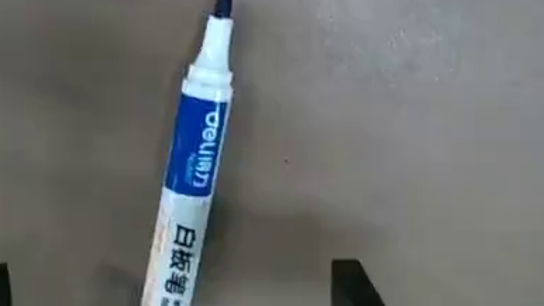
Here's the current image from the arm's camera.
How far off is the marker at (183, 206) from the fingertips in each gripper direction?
0.1 inches to the right, 0.6 inches up, 0.2 inches forward
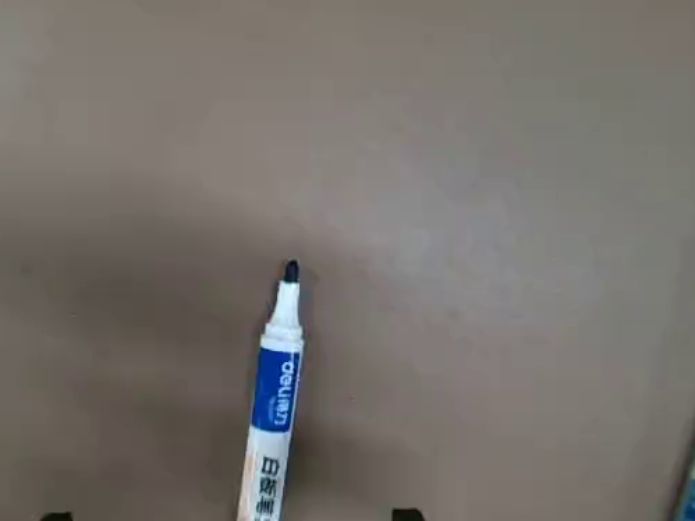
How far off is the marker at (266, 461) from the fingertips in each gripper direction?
0.3 inches to the right, 0.1 inches up, 1.3 inches forward
